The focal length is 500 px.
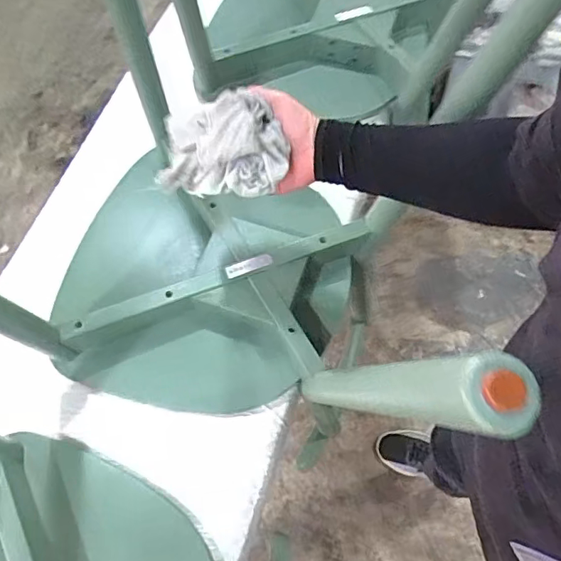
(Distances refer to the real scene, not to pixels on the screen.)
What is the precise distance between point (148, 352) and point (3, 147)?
1.573 meters

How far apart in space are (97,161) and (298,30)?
0.436 meters

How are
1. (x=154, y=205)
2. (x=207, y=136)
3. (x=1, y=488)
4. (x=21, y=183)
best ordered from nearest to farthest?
1. (x=207, y=136)
2. (x=1, y=488)
3. (x=154, y=205)
4. (x=21, y=183)

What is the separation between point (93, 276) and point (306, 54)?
1.750 ft

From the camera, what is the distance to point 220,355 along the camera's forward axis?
0.707 metres

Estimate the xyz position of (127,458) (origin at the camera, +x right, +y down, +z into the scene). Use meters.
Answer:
(-0.200, 0.232, 0.660)

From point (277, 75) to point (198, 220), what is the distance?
1.090ft

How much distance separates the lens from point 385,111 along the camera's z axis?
89.3cm

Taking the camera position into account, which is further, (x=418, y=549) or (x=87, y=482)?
(x=418, y=549)

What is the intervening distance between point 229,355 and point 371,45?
0.595m

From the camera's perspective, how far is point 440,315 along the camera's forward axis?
1431 mm

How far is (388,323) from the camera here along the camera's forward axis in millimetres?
1442

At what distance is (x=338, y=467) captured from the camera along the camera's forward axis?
1272 millimetres

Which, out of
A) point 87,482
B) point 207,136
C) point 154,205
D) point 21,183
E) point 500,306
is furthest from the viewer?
point 21,183

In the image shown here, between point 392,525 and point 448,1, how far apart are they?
3.764 feet

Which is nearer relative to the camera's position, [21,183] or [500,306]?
[500,306]

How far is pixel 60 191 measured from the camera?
917 mm

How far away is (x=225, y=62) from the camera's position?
85.2 centimetres

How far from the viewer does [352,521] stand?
1236 mm

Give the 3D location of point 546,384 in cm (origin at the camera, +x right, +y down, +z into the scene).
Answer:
(13.7, 5.3, 26.2)

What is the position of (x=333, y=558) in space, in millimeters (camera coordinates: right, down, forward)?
(124, 659, 1209)

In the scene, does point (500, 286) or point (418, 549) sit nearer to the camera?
point (418, 549)

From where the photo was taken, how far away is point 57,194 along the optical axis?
91.4 cm
